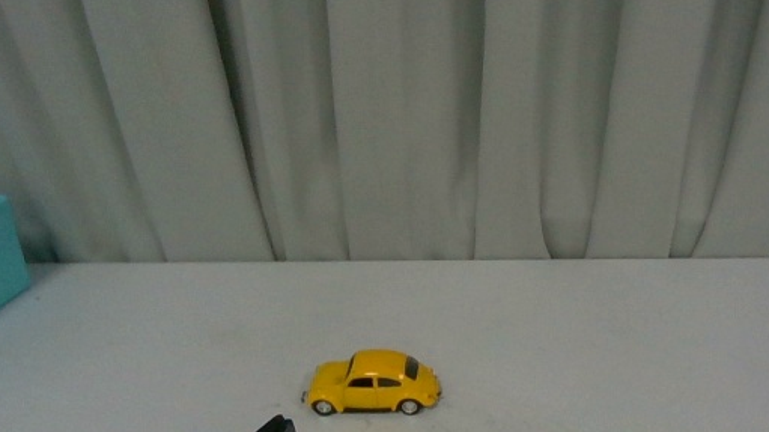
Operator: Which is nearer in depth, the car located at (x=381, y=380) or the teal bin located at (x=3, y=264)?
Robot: the car
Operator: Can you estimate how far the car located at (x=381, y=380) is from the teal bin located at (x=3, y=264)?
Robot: about 18 in
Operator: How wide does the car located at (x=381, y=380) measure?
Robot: about 2 in
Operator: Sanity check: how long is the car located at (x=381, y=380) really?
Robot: about 4 in
